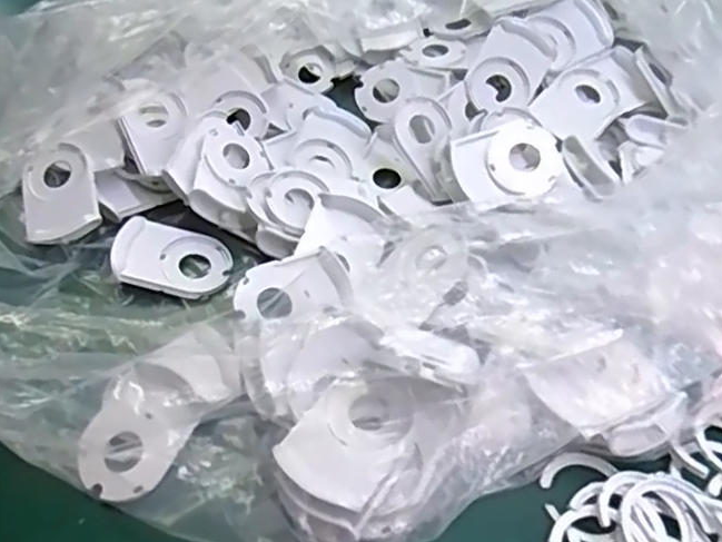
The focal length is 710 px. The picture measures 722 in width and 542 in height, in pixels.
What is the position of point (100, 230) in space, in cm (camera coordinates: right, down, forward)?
(-20.2, -3.2, 52.5)

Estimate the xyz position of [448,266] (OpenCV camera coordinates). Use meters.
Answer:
(0.056, -0.005, 0.473)

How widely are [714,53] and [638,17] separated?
0.083m

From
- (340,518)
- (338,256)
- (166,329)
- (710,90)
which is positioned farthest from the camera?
(710,90)

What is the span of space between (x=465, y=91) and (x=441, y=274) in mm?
196

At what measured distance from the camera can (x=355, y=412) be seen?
16.28 inches

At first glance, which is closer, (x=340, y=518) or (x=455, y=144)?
(x=340, y=518)

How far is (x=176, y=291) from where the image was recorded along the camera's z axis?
497mm

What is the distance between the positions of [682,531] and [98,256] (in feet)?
1.337

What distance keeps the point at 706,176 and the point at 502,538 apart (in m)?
0.272

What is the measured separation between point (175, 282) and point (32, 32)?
20.9cm

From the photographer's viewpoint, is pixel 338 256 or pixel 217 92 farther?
pixel 217 92

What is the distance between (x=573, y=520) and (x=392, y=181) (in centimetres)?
28.7

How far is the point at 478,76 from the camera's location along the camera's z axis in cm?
59.3

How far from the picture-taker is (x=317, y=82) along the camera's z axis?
2.140 feet

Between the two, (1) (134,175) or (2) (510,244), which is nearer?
(2) (510,244)

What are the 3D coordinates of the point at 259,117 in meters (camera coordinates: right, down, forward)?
(-0.087, -0.131, 0.581)

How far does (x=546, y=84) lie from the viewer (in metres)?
0.601

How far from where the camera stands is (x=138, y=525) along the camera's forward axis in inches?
15.70

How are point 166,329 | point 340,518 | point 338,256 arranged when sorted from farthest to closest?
point 338,256
point 166,329
point 340,518

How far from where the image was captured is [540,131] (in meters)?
0.540

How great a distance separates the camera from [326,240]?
0.508m

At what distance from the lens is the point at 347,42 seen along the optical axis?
24.66 inches
